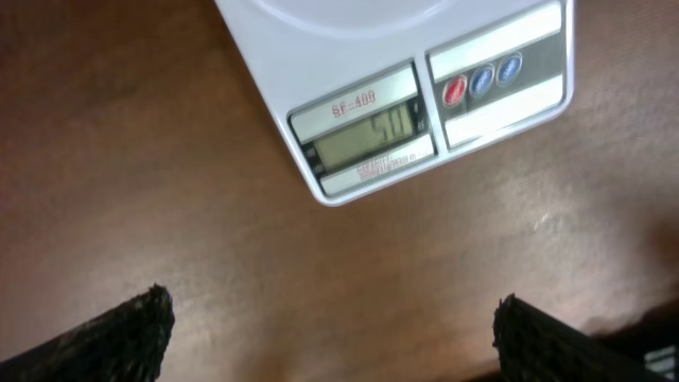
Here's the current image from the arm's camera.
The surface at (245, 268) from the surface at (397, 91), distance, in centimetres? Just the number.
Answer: 15.1
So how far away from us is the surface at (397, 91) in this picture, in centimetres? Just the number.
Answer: 17.2
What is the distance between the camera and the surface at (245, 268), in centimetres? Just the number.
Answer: 23.3
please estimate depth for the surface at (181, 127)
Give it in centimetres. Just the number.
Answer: 19.1
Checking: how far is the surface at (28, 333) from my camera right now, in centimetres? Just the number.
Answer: 24.1
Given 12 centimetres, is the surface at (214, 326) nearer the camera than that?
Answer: No.
